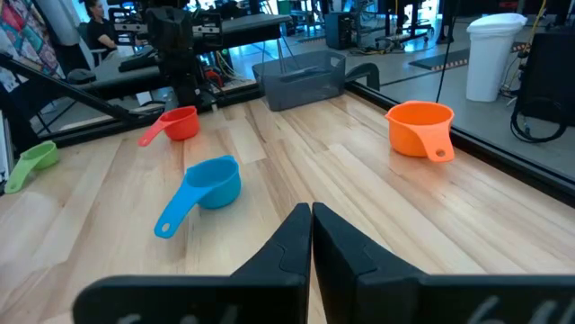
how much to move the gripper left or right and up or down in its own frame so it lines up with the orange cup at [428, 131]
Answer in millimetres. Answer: Right 169 millimetres, then down 34 millimetres
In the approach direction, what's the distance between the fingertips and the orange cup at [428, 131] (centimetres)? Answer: 25.9 centimetres
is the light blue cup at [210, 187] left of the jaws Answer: Yes
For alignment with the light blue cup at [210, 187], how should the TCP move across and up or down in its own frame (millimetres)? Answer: Left 100 millimetres, then down 93 millimetres
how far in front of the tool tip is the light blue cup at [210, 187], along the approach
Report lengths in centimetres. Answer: 22.2 centimetres
